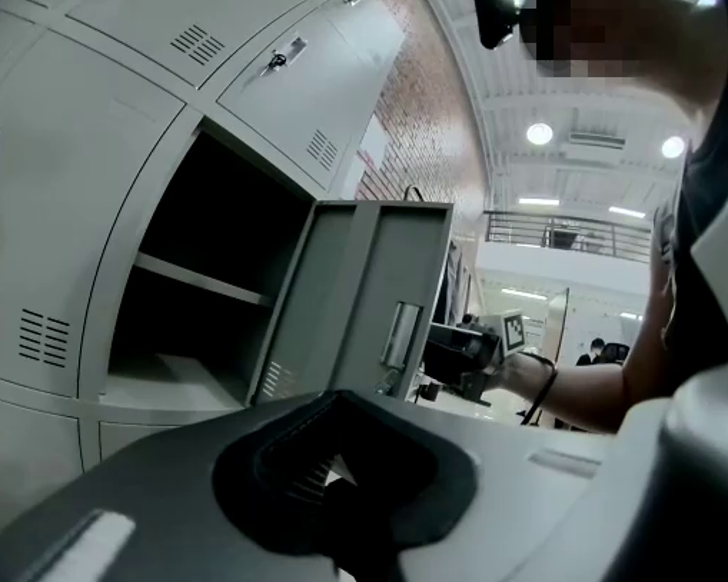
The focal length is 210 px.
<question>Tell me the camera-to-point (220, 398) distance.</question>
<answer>about 33.6 cm</answer>
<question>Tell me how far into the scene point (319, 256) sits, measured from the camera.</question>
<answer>about 37.4 cm</answer>
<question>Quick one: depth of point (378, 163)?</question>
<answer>about 123.8 cm</answer>
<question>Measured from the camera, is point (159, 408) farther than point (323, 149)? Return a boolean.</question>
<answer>false</answer>
